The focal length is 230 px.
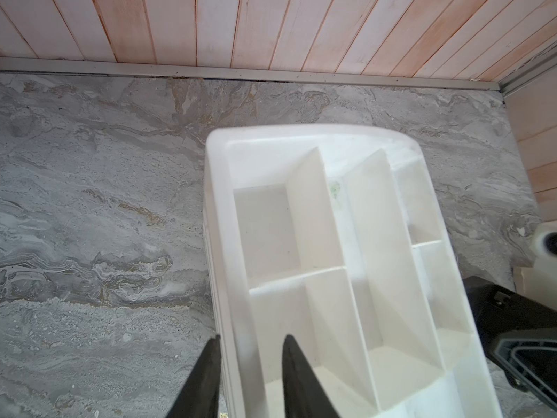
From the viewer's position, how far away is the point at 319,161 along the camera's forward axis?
157mm

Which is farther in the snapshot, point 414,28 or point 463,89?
point 463,89

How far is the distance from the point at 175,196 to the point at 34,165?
198 millimetres

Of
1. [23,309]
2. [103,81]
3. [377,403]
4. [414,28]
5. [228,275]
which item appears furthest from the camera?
[414,28]

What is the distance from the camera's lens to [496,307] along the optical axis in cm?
26.8

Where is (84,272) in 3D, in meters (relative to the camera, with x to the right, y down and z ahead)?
(-0.263, 0.080, 0.285)

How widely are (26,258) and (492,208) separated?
81.3 cm

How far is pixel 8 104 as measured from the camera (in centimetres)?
29.8

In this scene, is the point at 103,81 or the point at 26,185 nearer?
the point at 26,185

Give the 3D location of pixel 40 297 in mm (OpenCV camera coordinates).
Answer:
(-307, 107, 263)

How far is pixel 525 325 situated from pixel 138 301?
42.0cm

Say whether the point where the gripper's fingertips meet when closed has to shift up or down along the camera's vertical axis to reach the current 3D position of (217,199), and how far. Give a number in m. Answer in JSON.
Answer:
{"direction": "up", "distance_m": 0.057}

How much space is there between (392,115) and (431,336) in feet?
1.478

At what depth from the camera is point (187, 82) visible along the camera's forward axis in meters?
0.389

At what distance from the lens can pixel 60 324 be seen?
26.4 centimetres

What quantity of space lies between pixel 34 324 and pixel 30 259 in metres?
0.077

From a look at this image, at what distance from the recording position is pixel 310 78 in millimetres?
484

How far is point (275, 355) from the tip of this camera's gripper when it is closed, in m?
0.086

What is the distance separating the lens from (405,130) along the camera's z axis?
516 millimetres

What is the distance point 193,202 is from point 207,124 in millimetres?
130

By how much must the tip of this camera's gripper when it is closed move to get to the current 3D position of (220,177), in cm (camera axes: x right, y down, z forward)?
(-1.8, -6.7, 1.9)

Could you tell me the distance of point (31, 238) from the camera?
0.896 ft

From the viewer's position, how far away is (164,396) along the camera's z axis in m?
0.285

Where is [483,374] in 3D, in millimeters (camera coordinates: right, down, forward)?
(143, 110, 183)

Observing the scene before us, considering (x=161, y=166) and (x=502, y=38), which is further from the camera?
(x=502, y=38)

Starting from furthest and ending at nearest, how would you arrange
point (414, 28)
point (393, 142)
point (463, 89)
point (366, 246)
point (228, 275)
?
point (463, 89) → point (414, 28) → point (366, 246) → point (393, 142) → point (228, 275)

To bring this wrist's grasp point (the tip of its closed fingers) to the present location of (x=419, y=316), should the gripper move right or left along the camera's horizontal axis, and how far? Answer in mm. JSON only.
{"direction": "right", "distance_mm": 106}
